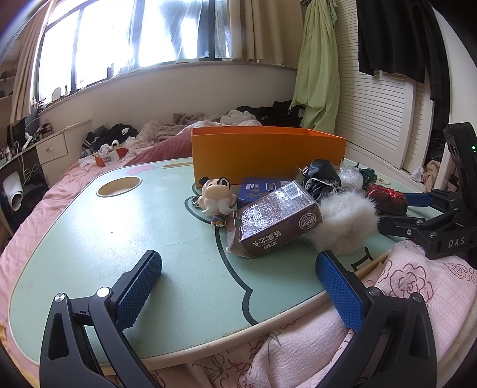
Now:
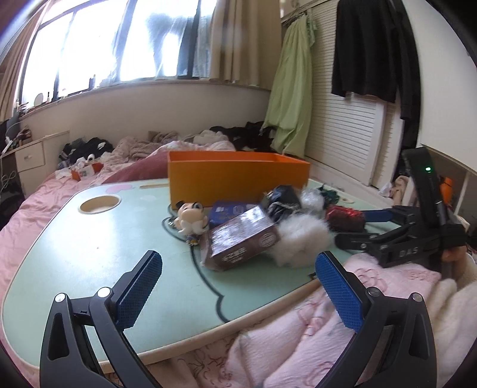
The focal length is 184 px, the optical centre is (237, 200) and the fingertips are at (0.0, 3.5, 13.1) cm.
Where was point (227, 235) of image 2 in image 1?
[258, 215]
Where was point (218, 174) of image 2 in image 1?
[246, 148]
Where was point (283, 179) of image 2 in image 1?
[317, 155]
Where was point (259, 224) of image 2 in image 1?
[296, 202]
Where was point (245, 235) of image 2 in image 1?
[280, 215]
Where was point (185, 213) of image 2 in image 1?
[209, 190]
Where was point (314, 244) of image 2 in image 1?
[361, 227]
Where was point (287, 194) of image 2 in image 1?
[325, 169]
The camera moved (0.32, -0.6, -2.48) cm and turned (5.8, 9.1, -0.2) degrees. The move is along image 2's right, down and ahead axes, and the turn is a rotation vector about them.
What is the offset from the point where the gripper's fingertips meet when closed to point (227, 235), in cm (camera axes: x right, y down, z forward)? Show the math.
Same point in image 1: (258, 215)
Lens distortion: small
Without the rotation = (258, 215) rotated by (-5.8, -9.1, 0.2) degrees = (229, 234)
Parallax in x = 229 - 227 = 2 px, too small to triangulate
Estimated depth ~ 15.7 cm
Right of the camera = (x - centre x) * depth / focal length = (227 - 237) * 15.7 / 184 = -0.9 cm
Down from the camera = (y - centre y) * depth / focal length = (235 - 200) * 15.7 / 184 = 3.0 cm
From the fingertips = (right, down, depth) - fingertips = (-0.9, 3.0, 15.7) - (0.0, 3.5, 13.1) = (-0.9, -0.5, 2.6) cm
Between the fingers? no
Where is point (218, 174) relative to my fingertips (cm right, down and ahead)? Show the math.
Same point in image 1: (246, 148)
Lens distortion: small
Without the rotation = (246, 148) rotated by (-5.8, -9.1, 0.2) degrees = (217, 167)
Parallax in y = 167 - 174 = -7 px, too small to triangulate
Estimated depth ~ 24.2 cm
Right of the camera = (x - centre x) * depth / focal length = (218 - 237) * 24.2 / 184 = -2.5 cm
Down from the camera = (y - centre y) * depth / focal length = (174 - 200) * 24.2 / 184 = -3.4 cm
From the fingertips = (right, down, depth) - fingertips = (-2.5, -3.4, 24.2) - (0.0, 3.5, 13.1) = (-2.5, -6.9, 11.1) cm
Between the fingers? no
